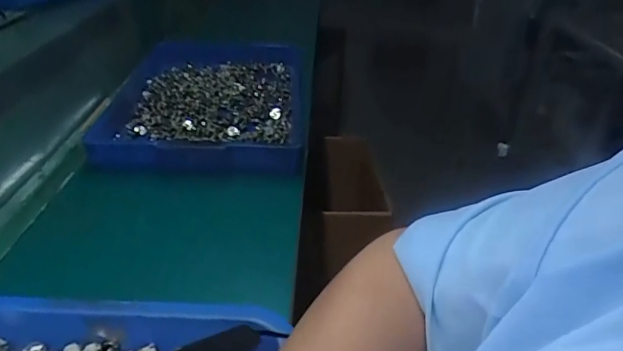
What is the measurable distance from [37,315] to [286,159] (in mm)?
341

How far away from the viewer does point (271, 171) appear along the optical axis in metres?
0.66

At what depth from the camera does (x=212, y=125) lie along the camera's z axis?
29.51 inches

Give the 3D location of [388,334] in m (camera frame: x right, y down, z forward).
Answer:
(0.053, 0.108, 0.333)

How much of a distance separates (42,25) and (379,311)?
1.44 metres

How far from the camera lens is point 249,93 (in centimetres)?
85.1

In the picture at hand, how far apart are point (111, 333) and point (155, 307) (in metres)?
0.04

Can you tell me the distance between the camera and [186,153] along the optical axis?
0.63 meters

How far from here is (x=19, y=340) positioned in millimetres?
411

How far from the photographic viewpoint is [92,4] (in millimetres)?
1290

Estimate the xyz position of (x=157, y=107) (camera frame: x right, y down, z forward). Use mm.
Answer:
(-248, -109, 788)

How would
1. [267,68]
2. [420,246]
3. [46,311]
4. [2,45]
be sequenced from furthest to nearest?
[2,45], [267,68], [46,311], [420,246]

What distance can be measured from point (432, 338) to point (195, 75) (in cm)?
71.0

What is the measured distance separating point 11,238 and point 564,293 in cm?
53.9

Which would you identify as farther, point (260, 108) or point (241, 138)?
point (260, 108)

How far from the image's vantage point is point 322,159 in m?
1.50

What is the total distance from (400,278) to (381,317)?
0.03 m

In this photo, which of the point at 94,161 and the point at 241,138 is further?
the point at 241,138

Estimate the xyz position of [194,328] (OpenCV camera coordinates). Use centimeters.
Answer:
(-9.8, 12.9, 41.2)

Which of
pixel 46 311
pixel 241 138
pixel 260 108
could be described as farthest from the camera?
pixel 260 108

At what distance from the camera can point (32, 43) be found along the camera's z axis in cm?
145.5

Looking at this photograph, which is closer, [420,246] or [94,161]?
[420,246]

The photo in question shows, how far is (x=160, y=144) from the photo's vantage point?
631 mm
